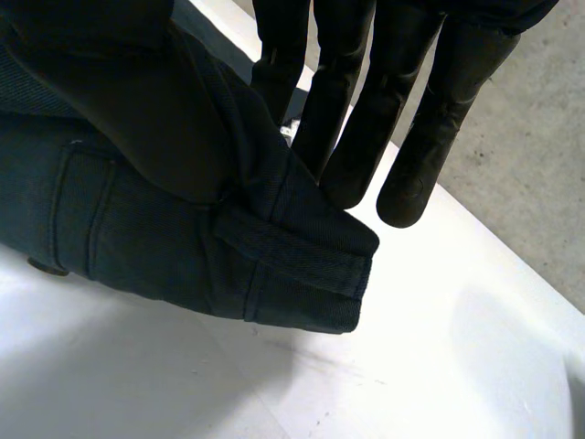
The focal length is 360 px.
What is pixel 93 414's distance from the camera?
4.76 inches

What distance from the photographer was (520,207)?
0.56 m

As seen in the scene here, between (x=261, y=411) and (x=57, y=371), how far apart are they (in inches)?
3.18

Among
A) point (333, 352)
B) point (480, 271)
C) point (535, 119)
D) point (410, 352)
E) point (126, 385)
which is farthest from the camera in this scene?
point (535, 119)

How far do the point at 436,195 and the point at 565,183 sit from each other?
0.588ft

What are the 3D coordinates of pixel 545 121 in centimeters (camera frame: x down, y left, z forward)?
(-13.8, -37.0, 51.5)

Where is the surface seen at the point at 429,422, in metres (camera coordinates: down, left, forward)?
(0.116, -0.079, 0.201)

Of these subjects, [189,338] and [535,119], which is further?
[535,119]

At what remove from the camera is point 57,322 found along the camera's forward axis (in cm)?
13.4

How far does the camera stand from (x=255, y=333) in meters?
0.18

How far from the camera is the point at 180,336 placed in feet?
0.52

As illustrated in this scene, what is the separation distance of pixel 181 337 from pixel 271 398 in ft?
0.16

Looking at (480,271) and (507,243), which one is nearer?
(480,271)

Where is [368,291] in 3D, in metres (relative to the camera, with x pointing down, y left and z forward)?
(0.054, -0.057, 0.259)

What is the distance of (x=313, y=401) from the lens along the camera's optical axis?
0.17 metres

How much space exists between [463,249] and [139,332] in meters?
0.40

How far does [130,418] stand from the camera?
0.413ft

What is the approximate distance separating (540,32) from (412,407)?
0.55 meters

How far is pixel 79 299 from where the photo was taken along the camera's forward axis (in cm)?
14.5

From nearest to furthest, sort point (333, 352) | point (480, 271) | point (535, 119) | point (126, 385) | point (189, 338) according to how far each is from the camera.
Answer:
point (126, 385)
point (189, 338)
point (333, 352)
point (480, 271)
point (535, 119)

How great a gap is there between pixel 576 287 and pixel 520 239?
0.10 meters

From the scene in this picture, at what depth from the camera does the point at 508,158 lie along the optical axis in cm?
55.0

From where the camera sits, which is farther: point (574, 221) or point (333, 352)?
point (574, 221)
